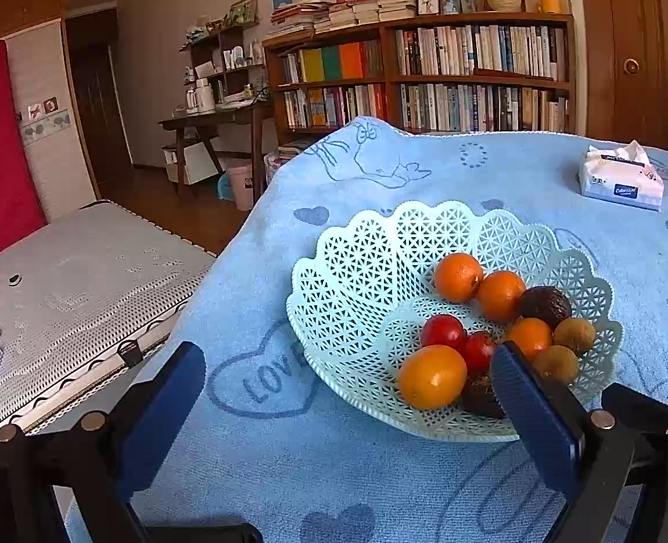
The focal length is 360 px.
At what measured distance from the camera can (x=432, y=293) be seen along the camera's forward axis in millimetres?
287

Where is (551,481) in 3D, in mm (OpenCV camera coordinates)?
(52, 52, 64)

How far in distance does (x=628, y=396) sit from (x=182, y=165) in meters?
3.267

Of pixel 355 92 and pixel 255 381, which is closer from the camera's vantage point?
pixel 255 381

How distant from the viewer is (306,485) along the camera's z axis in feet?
0.519

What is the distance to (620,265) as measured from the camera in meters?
0.278

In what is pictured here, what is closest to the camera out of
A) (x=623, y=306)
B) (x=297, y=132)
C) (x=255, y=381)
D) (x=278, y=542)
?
(x=278, y=542)

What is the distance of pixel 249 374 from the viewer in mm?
196

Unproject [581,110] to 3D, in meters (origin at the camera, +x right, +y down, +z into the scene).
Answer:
(1.054, -0.666, 1.140)

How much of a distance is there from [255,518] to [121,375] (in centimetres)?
88.5

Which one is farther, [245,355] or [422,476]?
[245,355]

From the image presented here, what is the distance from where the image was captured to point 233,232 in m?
2.254

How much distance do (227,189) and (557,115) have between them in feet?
7.772

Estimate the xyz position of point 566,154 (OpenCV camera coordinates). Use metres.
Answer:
(0.395, -0.191, 0.490)

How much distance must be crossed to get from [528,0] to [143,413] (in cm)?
156.6

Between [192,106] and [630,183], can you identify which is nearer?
[630,183]

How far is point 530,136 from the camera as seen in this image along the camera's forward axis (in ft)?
1.765

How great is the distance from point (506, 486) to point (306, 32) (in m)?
1.948

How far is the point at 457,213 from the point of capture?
0.968 feet

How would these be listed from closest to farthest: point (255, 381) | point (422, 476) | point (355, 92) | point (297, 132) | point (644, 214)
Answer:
point (422, 476) → point (255, 381) → point (644, 214) → point (355, 92) → point (297, 132)

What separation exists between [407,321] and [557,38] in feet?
4.474

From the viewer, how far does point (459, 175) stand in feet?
1.608

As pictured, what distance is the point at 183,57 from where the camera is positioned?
2772 mm
